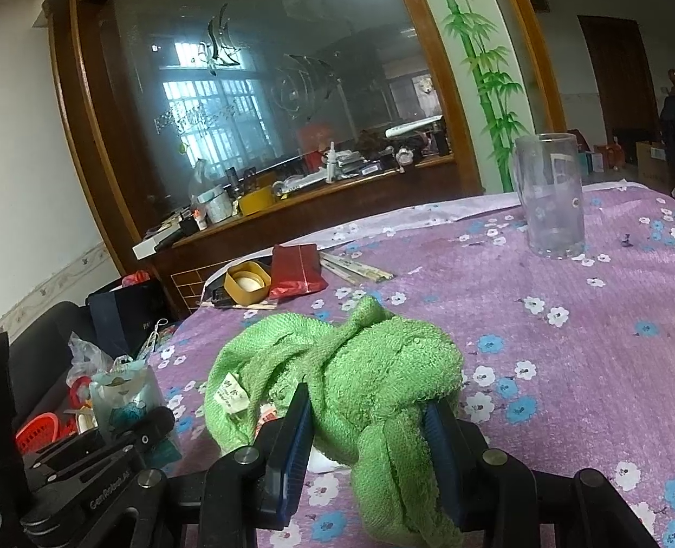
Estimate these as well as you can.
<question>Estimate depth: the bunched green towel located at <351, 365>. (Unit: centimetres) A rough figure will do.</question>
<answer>Around 11 centimetres.</answer>
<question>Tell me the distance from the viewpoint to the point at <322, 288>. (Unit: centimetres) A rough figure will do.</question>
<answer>It's 48 centimetres away.</answer>
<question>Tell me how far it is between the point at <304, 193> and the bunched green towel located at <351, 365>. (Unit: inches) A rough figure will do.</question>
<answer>My estimate is 32 inches.</answer>
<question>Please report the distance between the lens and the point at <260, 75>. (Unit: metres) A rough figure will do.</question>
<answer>It's about 0.91 metres away.</answer>
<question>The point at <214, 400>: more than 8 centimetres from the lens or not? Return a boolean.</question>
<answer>true</answer>
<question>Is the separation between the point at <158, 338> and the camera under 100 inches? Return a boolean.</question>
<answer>true</answer>
